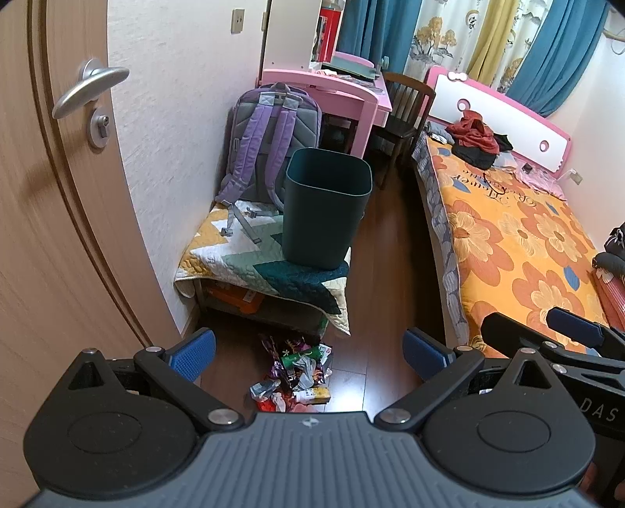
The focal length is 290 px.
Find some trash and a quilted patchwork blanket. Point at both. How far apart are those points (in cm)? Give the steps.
Trash: pixel (261, 390), depth: about 88.9 cm
Quilted patchwork blanket: pixel (233, 260), depth: about 84.6 cm
Offset across the image: about 43.4 cm
Depth offset = 88.9 - 84.6 = 4.3 cm
Distance = sqrt(offset across the image^2 + depth offset^2) = sqrt(43.4^2 + 4.3^2) = 43.6 cm
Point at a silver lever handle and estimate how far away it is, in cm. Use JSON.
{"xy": [96, 80], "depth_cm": 16.9}
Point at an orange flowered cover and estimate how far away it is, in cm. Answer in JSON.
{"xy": [524, 251], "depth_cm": 110.3}
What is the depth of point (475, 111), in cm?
176.2
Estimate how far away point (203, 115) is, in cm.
73.1
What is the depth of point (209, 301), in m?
1.050
